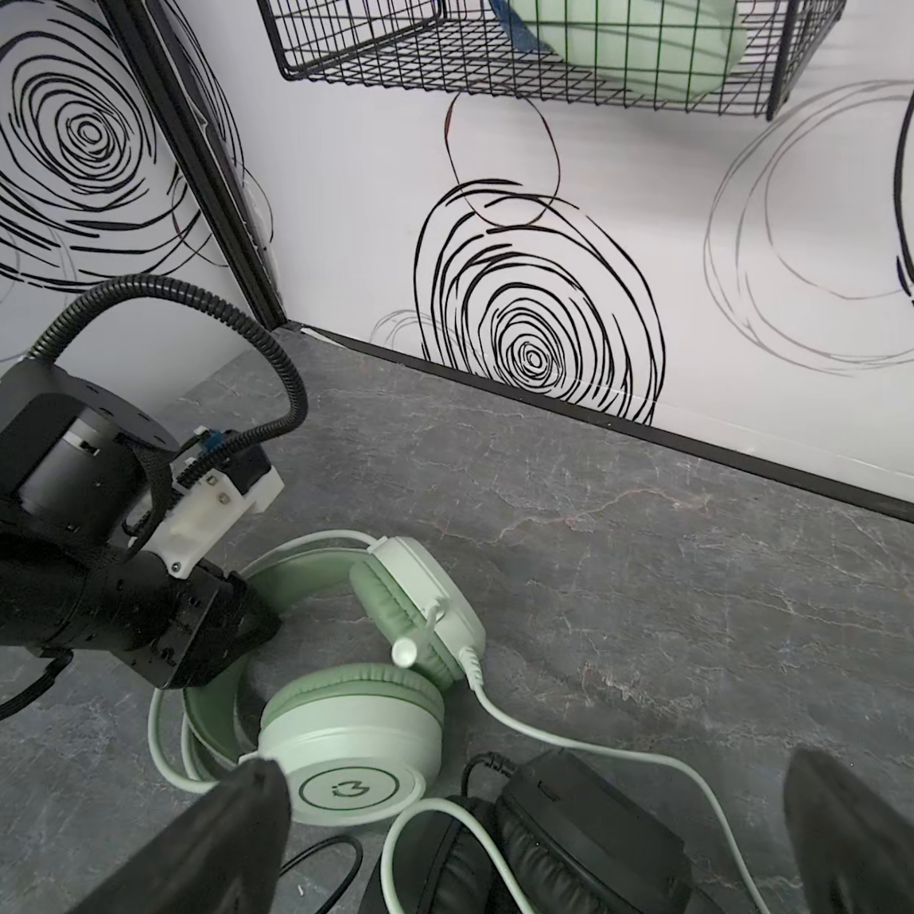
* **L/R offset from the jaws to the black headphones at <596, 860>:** 2.8 centimetres to the right
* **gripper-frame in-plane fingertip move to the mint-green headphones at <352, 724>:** 8.5 centimetres to the left / 12.9 centimetres down
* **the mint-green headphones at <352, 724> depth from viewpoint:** 25.7 centimetres
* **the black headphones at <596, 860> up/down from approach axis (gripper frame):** 14.7 centimetres down
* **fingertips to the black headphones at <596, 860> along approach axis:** 6.9 centimetres
